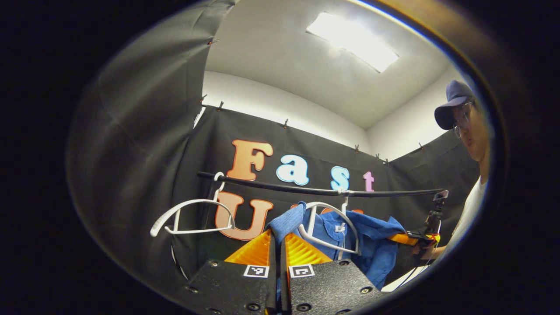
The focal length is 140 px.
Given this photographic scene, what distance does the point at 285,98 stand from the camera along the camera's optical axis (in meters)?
2.008

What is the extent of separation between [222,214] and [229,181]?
423mm

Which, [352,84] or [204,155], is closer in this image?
[204,155]

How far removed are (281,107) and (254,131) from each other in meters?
1.094

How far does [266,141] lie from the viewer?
0.970 metres

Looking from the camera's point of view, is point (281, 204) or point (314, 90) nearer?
point (281, 204)

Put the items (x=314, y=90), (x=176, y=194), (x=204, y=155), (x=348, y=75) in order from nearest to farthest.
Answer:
(x=176, y=194)
(x=204, y=155)
(x=348, y=75)
(x=314, y=90)

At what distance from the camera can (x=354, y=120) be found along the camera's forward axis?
8.108 feet

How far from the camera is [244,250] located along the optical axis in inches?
3.53

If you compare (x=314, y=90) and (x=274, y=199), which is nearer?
(x=274, y=199)

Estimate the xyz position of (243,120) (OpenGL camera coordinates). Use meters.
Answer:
(-0.275, 0.343, -1.009)

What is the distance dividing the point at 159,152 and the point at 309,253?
0.756m

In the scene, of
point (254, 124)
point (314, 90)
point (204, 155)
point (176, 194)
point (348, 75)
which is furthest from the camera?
point (314, 90)

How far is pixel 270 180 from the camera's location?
2.723 feet

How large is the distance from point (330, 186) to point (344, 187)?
0.120 meters

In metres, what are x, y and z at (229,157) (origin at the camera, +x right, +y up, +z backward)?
(-0.307, 0.013, -0.831)

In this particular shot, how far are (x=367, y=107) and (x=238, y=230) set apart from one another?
2760 mm

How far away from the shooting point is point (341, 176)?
0.979 metres

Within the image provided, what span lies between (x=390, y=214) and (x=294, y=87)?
231.3 cm

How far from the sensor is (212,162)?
2.624 feet

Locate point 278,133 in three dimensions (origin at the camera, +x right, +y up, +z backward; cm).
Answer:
(-0.4, 22.6, -104.2)

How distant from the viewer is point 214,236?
0.621m

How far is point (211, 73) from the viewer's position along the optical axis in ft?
5.261
